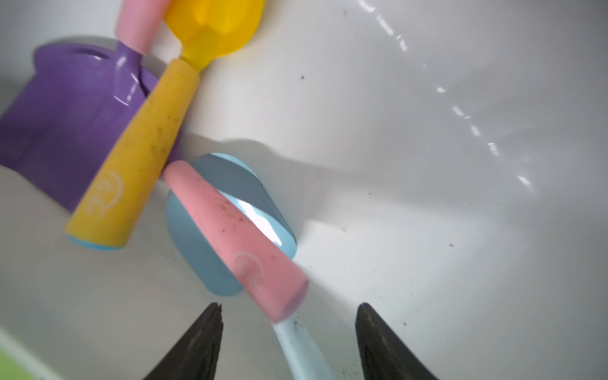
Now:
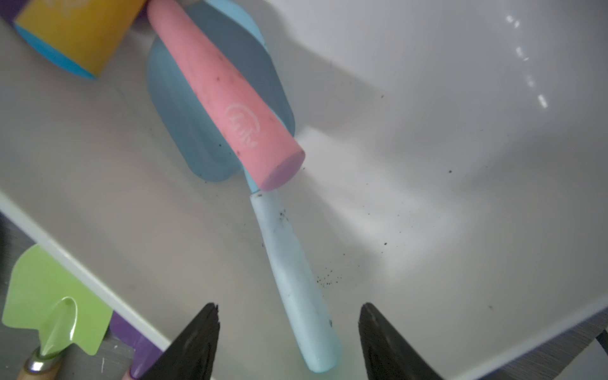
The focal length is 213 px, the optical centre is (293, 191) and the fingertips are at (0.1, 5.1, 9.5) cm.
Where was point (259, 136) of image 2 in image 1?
[265, 280]
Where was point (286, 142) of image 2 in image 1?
[289, 278]
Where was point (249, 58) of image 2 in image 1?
[244, 187]
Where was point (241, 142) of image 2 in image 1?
[250, 285]
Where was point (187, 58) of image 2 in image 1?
[197, 213]
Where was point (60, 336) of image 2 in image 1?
out of view
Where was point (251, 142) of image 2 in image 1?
[258, 286]
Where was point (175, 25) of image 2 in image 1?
[185, 185]
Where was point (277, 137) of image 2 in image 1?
[280, 276]
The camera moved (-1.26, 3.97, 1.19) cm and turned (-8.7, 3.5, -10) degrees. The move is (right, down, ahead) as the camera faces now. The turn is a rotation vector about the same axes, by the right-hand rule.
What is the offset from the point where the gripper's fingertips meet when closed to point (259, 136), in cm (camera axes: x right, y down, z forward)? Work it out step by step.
Match in image 1: (265, 280)
Lens distortion: small, but non-square pixels can throw off triangulation
Depth ≈ 9.4 cm
Right of the camera ≈ -1.5 cm
Down from the camera ≈ -2.2 cm
Offset = (right, down, depth) - fingertips = (-1.5, -2.2, 9.4) - (0.1, 5.1, 9.5) = (-1.6, -7.3, -0.1) cm
Would closing now pinch that exact spot? no
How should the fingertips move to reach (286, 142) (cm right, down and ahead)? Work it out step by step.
Match in image 1: (289, 278)
Lens distortion: small, but non-square pixels can throw off triangulation
Depth ≈ 9.5 cm
Right of the camera ≈ -0.3 cm
Down from the camera ≈ -2.0 cm
Offset = (right, down, depth) - fingertips = (-0.3, -2.0, 9.5) - (0.1, 5.1, 9.5) = (-0.4, -7.1, 0.0) cm
Would closing now pinch that exact spot? no
